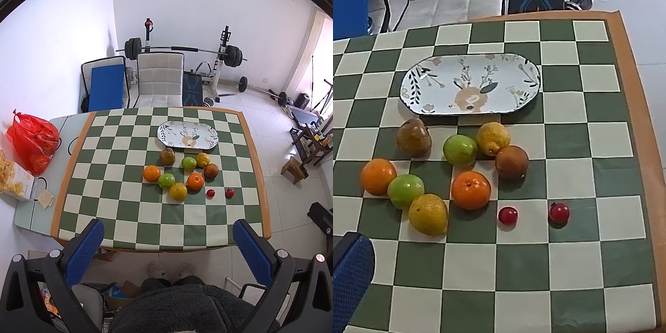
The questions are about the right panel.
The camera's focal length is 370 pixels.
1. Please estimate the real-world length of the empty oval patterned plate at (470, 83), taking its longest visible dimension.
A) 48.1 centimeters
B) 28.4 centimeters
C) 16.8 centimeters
B
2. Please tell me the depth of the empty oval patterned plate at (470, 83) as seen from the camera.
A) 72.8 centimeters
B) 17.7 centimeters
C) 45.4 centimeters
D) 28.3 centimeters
A
